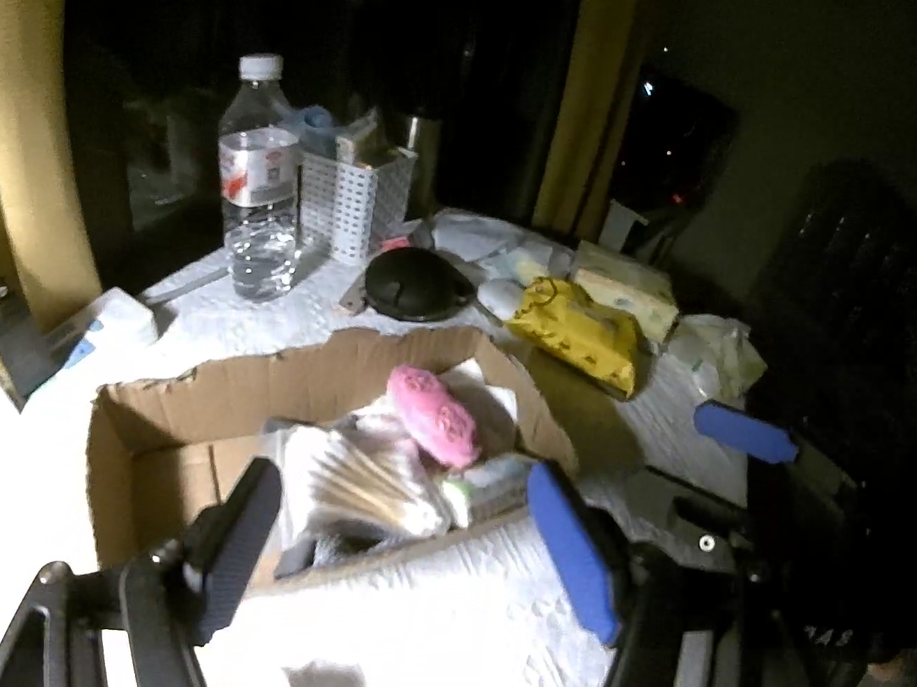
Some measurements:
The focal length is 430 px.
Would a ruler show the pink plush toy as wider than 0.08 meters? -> No.
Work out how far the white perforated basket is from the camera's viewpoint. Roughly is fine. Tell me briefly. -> Relative to the camera, the white perforated basket sits at a depth of 0.40 meters.
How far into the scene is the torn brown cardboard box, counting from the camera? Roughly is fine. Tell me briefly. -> The distance from the camera to the torn brown cardboard box is 0.23 meters.
